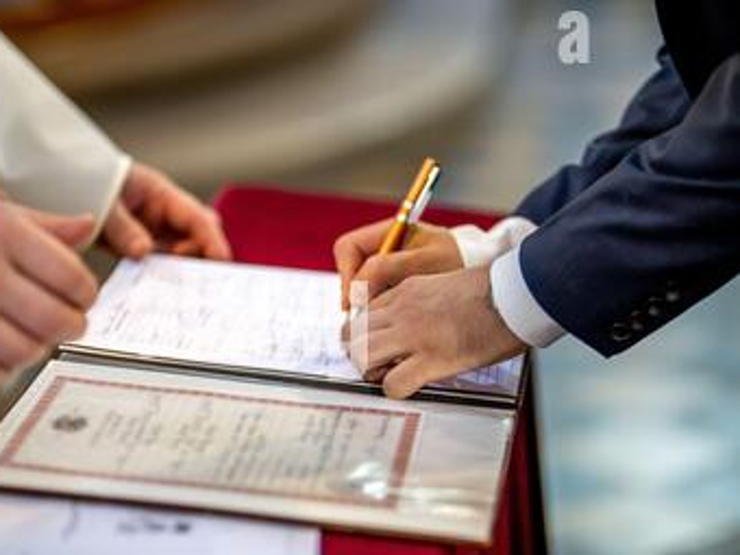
i need the depth for the dark blue suit sleeve at (614, 142)
Tell me briefly.
Answer:
Depth: 1.63 m.
What is the distance between the camera and the white shirt cuff at (521, 303)? Tell me briefly.
Answer:
Somewhere near 1.41 m.
